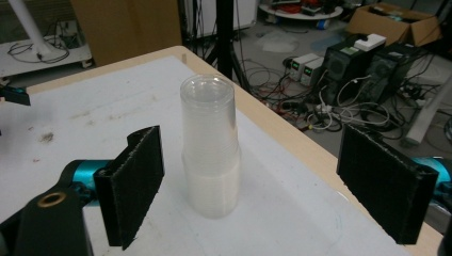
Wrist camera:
Width of the cup greater than 0.03 metres?
yep
How far away does the cup sit from the point where this was shot in meters? Answer in a sentence.
The camera is 0.226 metres from the cup.
